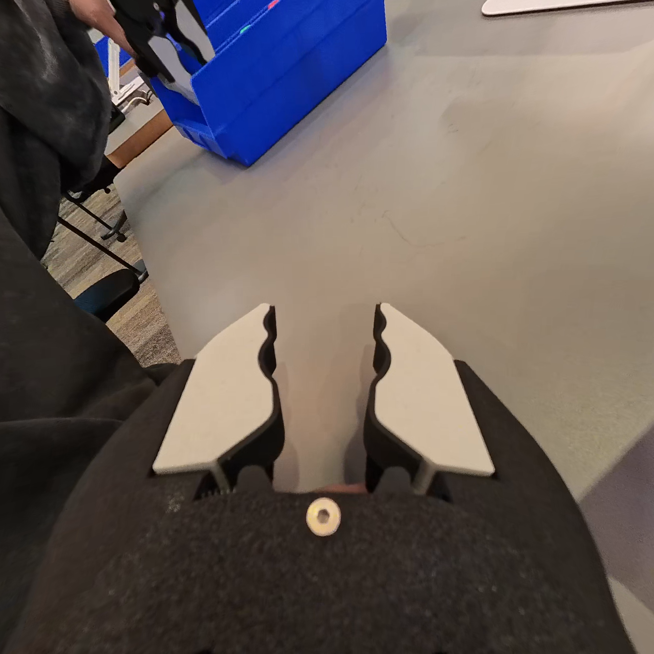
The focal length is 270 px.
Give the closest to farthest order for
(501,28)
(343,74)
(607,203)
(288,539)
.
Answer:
(288,539), (607,203), (501,28), (343,74)

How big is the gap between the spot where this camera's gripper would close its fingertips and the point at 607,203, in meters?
0.177

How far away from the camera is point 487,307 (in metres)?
0.160

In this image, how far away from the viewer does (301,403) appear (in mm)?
177

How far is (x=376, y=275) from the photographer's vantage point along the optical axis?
202 millimetres

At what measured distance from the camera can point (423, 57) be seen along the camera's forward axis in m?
0.325

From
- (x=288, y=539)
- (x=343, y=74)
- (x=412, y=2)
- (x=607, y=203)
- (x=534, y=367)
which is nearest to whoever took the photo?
(x=288, y=539)

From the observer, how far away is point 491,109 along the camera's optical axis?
23.7 centimetres

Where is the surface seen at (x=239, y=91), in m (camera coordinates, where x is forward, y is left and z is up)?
(0.310, 0.099, 0.266)

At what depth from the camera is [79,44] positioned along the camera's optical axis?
1.139ft

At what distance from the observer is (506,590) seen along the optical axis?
41 mm

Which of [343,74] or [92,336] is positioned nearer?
[92,336]

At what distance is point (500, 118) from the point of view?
0.228 m

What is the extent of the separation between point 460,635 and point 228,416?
5.9cm

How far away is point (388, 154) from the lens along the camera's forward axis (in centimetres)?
26.4

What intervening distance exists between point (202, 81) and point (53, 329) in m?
0.282

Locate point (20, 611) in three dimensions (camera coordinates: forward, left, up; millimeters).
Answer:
(151, 168, -156)

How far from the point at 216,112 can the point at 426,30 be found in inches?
11.63

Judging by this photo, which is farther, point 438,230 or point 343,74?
point 343,74

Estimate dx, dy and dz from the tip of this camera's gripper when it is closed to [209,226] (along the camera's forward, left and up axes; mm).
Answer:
(193, 144, 114)

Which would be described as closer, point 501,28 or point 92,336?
point 92,336

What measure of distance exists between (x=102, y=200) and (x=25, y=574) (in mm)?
4043

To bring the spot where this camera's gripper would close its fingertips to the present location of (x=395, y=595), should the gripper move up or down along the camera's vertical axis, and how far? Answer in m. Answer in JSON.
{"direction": "down", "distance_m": 0.049}

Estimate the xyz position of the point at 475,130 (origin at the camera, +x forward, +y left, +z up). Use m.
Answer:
(0.233, -0.126, 0.167)

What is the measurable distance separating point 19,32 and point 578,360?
0.584m

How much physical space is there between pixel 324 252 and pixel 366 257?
1.62 inches

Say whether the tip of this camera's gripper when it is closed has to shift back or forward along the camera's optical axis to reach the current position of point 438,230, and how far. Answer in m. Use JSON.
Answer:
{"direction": "forward", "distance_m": 0.056}
